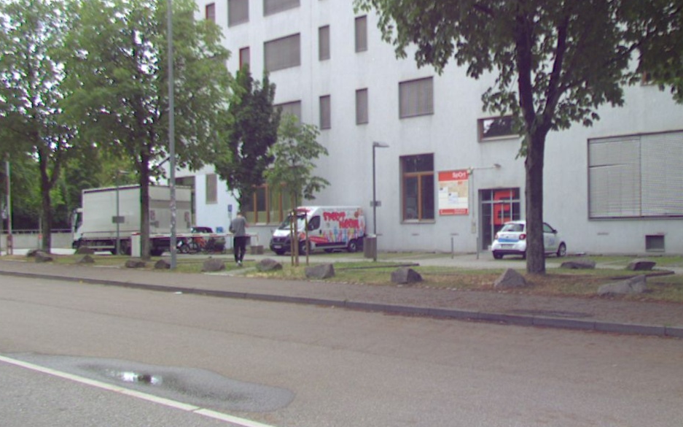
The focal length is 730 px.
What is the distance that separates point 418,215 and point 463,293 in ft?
76.5

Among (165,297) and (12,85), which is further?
(12,85)

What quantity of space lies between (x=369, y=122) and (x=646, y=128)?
15.4 meters

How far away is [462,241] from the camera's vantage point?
35.3 meters

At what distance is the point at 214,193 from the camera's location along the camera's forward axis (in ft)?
162

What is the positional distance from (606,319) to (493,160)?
24559 millimetres

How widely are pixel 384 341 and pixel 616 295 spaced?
17.1 ft

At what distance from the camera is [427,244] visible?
3677 centimetres

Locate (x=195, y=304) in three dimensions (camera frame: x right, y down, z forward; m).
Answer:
(-2.95, 1.80, 15.11)

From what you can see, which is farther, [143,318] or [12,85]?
[12,85]

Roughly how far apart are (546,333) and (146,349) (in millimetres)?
5303

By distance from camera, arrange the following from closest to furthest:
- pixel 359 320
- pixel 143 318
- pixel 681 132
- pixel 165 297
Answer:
pixel 359 320, pixel 143 318, pixel 165 297, pixel 681 132

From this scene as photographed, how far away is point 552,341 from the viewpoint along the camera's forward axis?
357 inches

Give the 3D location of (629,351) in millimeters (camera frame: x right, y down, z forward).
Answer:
(3381, 1573, 8260)

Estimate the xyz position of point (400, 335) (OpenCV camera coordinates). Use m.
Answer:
(0.83, 1.64, 10.03)

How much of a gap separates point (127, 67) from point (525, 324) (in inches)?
738

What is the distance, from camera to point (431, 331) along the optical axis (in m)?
10.3

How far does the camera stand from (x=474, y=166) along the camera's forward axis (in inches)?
1369

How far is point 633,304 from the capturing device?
456 inches

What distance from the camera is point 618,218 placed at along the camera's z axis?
29879mm

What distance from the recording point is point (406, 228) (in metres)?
37.8

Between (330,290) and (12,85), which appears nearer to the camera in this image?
(330,290)

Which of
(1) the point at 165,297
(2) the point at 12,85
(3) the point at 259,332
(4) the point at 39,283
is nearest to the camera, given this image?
(3) the point at 259,332
